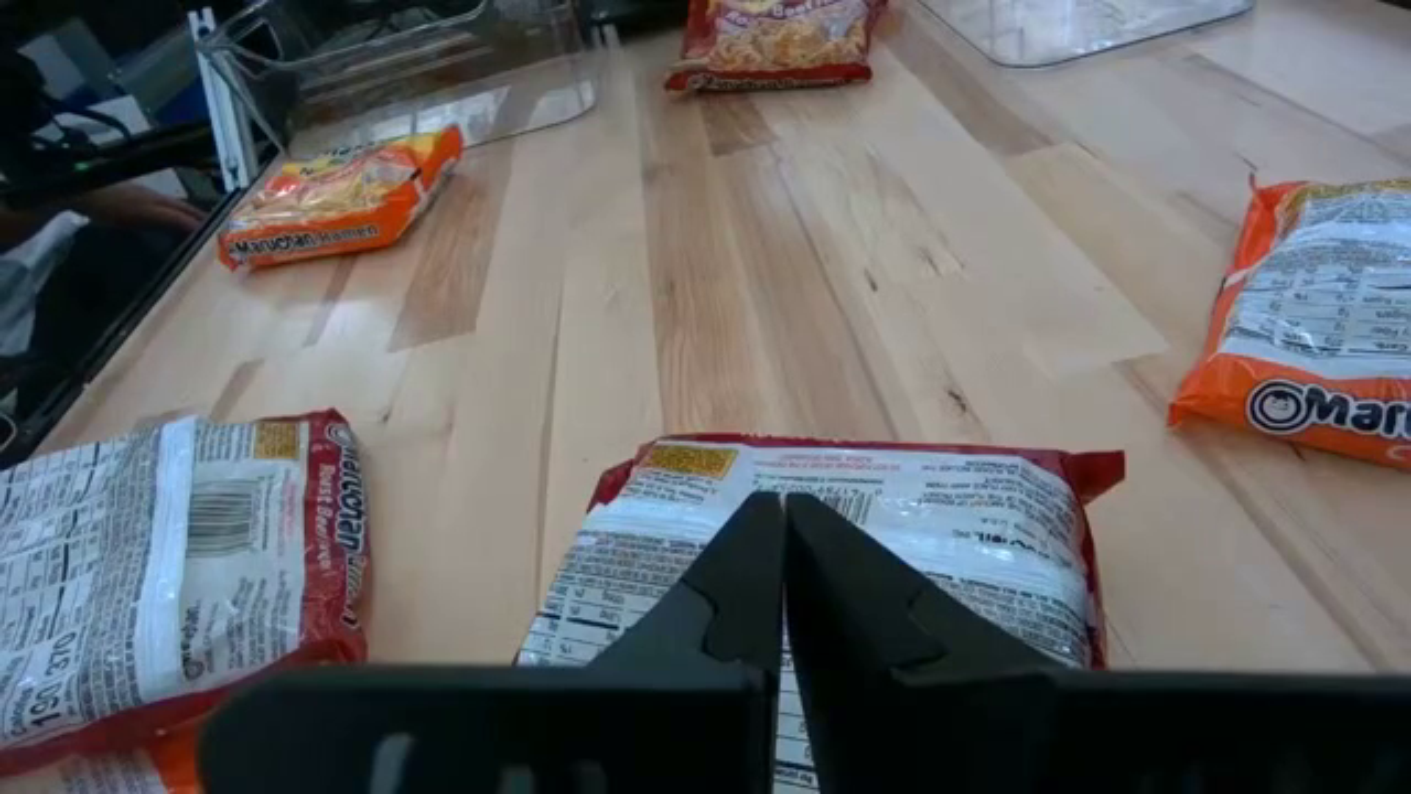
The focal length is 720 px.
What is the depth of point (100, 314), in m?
0.454
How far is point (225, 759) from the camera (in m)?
0.036
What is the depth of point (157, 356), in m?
0.405
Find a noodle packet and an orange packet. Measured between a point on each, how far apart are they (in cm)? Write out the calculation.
Noodle packet: at (761, 43), depth ≈ 48.4 cm
Orange packet: at (340, 201), depth ≈ 43.8 cm
Offset in the image plane ≈ 28.7 cm
Depth offset = 48.4 - 43.8 = 4.6 cm
Straight-line distance = sqrt(offset in the image plane^2 + depth offset^2) = sqrt(28.7^2 + 4.6^2) = 29.1 cm
